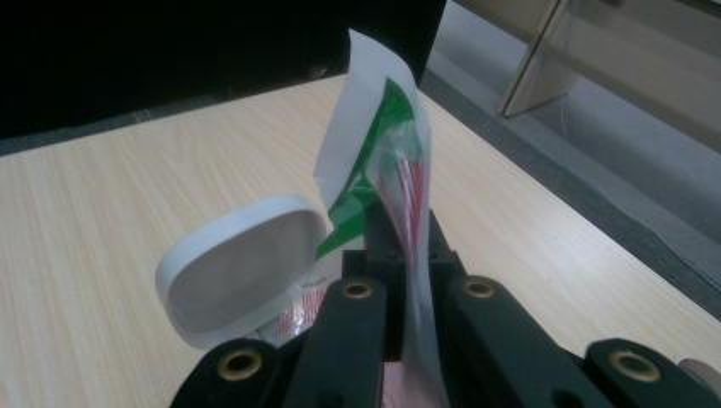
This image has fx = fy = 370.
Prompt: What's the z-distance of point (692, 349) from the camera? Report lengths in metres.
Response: About 0.333 metres.

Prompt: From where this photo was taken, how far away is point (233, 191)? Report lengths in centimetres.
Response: Roughly 37.8 centimetres from the viewpoint.

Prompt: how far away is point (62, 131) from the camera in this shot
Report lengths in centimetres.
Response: Point (62, 131) sits about 43.5 centimetres away.

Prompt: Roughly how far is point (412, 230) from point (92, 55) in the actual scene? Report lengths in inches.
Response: I'd say 18.9 inches.

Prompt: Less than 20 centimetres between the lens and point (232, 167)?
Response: No.

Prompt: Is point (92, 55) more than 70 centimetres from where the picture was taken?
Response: No.

